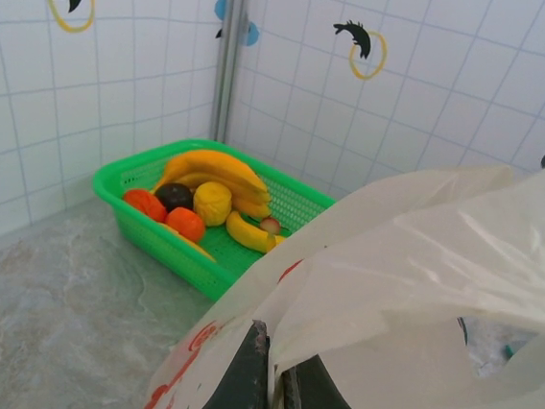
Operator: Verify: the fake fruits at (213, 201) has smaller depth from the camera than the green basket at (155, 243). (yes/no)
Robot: no
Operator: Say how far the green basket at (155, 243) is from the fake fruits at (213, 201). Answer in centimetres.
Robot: My estimate is 13.2cm.
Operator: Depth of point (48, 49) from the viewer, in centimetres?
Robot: Depth: 51.1cm.
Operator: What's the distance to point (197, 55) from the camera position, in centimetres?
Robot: Depth: 75.3cm.
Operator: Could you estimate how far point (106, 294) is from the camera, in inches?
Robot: It's 19.4in away.
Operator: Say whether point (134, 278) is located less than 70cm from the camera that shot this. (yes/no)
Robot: yes
